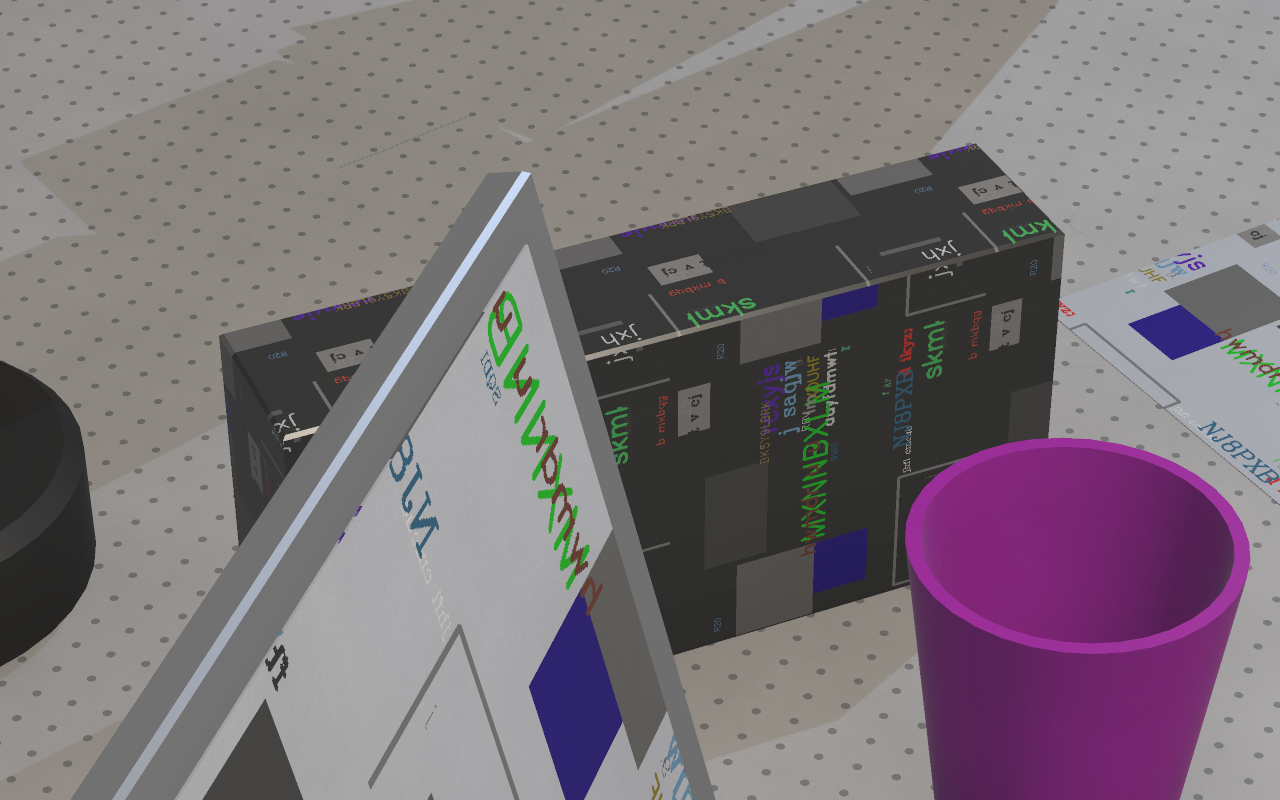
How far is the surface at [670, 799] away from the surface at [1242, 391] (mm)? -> 278 mm
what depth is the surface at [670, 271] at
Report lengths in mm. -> 732 mm
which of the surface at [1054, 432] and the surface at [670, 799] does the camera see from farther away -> The surface at [1054, 432]
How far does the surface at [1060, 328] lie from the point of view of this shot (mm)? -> 865 mm
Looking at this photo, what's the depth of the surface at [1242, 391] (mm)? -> 843 mm
